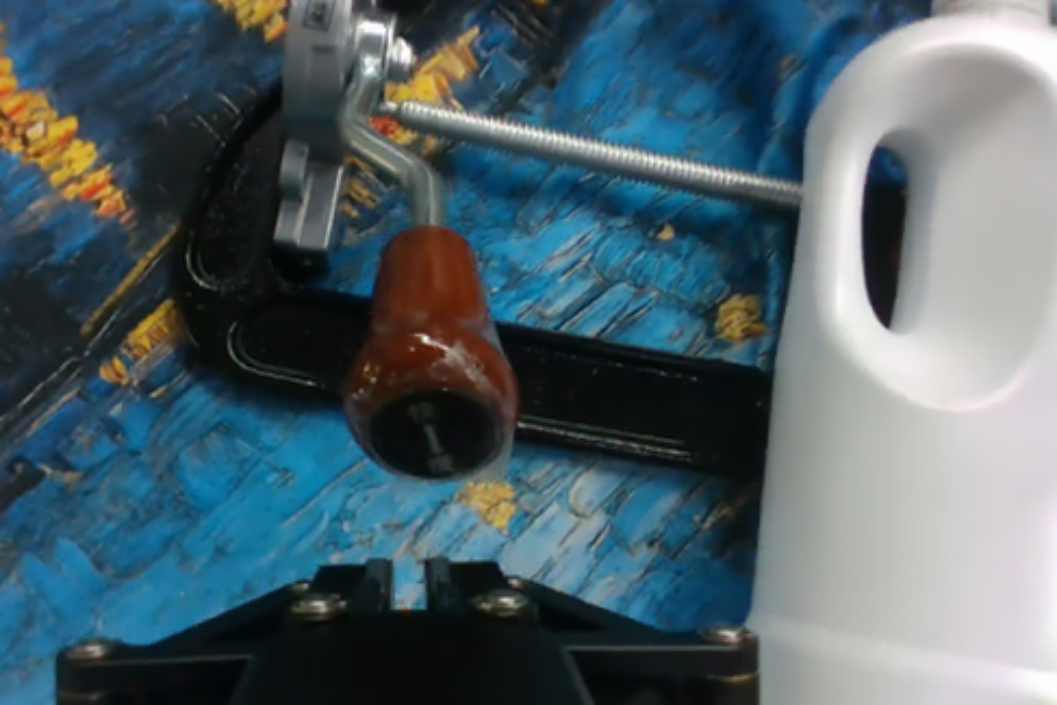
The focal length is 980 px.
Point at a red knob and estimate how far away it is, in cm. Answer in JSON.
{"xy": [433, 382], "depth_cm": 21.3}
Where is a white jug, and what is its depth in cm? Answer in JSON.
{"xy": [934, 586], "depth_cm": 29.7}
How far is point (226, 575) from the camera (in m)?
0.374
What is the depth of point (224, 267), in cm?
40.0
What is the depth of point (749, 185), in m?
0.415
